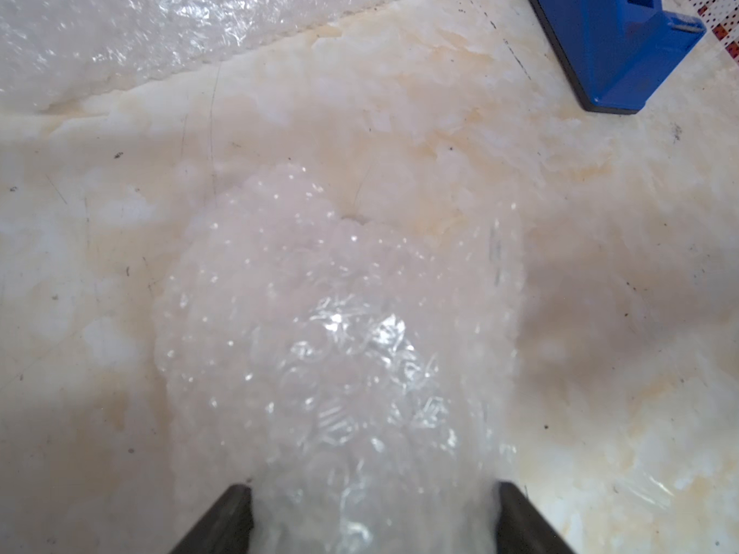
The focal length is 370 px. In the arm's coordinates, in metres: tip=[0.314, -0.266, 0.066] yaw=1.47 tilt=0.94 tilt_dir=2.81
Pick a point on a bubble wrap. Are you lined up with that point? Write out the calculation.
Bubble wrap: at (35, 40)
Spot straight below the gripper: (325, 494)
Error right in the picture ≈ -0.120 m
Error up in the picture ≈ 0.138 m
Picture right, in the arm's axes = (cos(yaw), sin(yaw)) = (cos(1.47), sin(1.47)) = (0.101, 0.995)
Picture up, in the arm's axes = (-sin(yaw), cos(yaw)) = (-0.995, 0.101)
Move = error right · picture right + error up · picture up = -0.120 · (0.101, 0.995) + 0.138 · (-0.995, 0.101) = (-0.149, -0.105) m
Target = tip + move = (0.314, -0.266) + (-0.149, -0.105) = (0.165, -0.371) m
Length of the move = √((-0.149)² + (-0.105)²) = 0.182 m
Lined up (within 0.02 m)? 0.182 ≥ 0.02, so no
